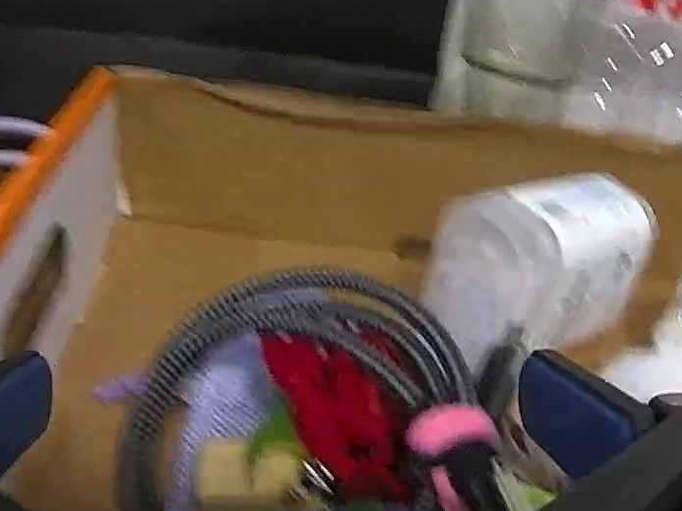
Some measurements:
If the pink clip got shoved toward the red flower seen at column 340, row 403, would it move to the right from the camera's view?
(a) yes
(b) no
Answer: (b) no
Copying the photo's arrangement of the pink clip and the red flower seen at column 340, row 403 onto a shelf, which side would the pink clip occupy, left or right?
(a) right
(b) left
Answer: (a) right
